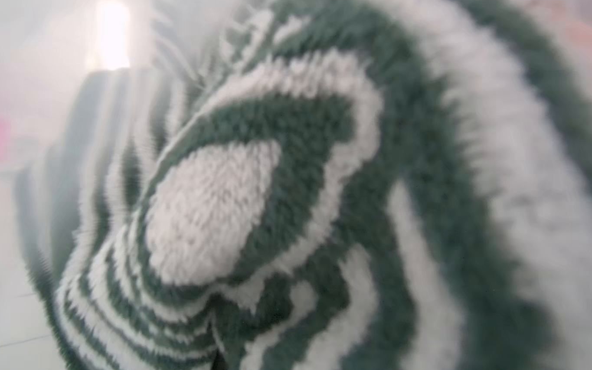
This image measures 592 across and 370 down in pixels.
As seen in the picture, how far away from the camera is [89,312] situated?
8.8cm

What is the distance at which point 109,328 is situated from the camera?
0.283 ft

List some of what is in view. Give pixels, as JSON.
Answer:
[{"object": "folded towel", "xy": [362, 194]}]

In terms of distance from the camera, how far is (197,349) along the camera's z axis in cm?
8.3

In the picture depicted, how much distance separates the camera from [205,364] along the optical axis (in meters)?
0.09

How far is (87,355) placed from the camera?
0.09 m

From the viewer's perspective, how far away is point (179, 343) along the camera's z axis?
81 mm

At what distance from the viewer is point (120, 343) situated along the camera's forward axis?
0.284ft
